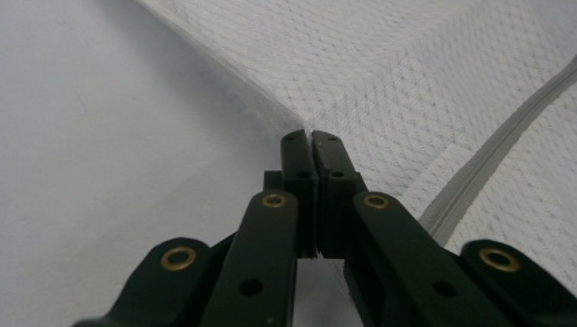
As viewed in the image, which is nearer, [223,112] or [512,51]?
[223,112]

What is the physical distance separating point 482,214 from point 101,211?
6.35 inches

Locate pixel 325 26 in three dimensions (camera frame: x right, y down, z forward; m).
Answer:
(0.023, -0.080, 0.172)

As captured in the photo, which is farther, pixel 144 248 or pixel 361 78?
pixel 361 78

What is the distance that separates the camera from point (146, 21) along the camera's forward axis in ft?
0.467

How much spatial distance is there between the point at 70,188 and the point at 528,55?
26.5cm

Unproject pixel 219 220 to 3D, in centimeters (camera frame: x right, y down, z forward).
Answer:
(-2.6, 2.2, 11.4)

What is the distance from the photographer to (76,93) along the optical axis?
0.122 m

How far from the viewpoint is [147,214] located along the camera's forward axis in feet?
0.357

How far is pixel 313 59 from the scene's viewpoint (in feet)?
0.530

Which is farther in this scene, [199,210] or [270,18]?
[270,18]

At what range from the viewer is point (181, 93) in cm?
13.3

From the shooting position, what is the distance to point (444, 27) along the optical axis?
18.9cm

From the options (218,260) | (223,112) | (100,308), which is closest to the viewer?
(218,260)

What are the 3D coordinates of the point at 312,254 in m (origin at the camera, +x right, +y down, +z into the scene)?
(0.008, 0.028, 0.090)

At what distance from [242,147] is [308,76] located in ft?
0.190

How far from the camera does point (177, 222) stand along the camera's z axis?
0.359 feet

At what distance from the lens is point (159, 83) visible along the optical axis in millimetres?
131

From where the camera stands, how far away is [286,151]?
0.097 meters

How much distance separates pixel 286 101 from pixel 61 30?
10.7cm

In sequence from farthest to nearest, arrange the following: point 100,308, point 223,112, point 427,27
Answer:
point 427,27, point 223,112, point 100,308

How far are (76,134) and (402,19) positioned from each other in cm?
18.9

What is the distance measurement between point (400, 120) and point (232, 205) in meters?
0.097
